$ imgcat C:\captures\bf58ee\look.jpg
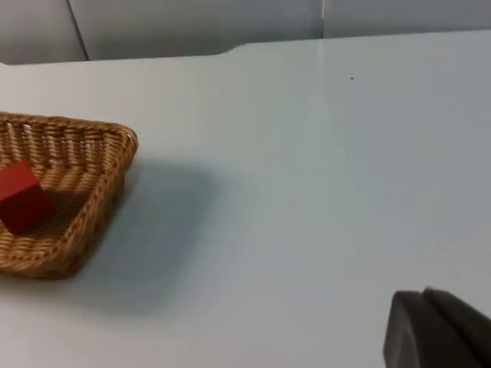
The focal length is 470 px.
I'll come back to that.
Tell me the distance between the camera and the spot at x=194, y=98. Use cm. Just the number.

67.9

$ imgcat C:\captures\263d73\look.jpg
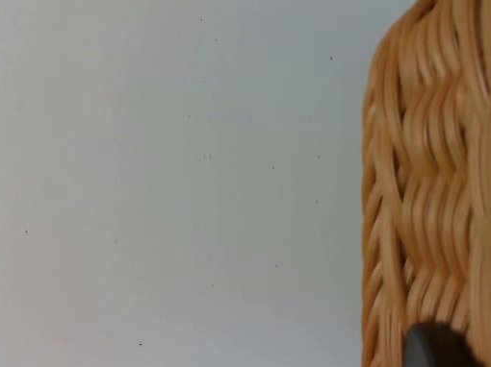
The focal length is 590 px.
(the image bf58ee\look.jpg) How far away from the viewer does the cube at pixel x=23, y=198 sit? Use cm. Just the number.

48.7

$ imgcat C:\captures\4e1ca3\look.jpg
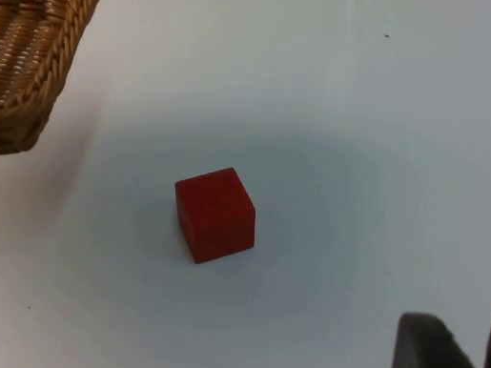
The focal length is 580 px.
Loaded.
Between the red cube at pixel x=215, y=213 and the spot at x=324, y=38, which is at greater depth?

spot at x=324, y=38

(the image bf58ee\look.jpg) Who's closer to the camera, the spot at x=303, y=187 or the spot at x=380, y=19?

spot at x=303, y=187

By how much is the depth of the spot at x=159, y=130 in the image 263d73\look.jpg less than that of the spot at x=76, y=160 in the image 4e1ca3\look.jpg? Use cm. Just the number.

26.4

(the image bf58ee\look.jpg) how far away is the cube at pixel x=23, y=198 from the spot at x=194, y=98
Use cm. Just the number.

28.7

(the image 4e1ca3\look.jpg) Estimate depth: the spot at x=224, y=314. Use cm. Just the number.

43.0

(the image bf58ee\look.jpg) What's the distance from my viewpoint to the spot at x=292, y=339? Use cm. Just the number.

41.2

